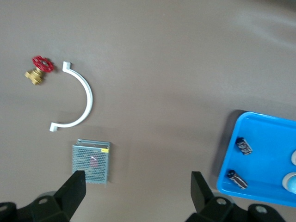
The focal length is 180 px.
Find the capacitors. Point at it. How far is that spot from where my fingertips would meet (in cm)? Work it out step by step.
Where the fingertips would meet: pixel (138, 180), depth ≈ 16.4 cm
Capacitors: pixel (243, 145), depth ≈ 51.4 cm
Ahead = object depth − fingertip depth = 51.4 − 16.4 = 35.0 cm
Right of the fingertips ≈ 28.3 cm
Down from the fingertips ≈ 3.3 cm
Distance = √(ahead² + right² + down²) = √(35.0² + 28.3² + 3.3²) = 45.1 cm
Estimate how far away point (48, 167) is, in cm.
54.5
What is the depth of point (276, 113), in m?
0.532
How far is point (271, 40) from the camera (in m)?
0.491
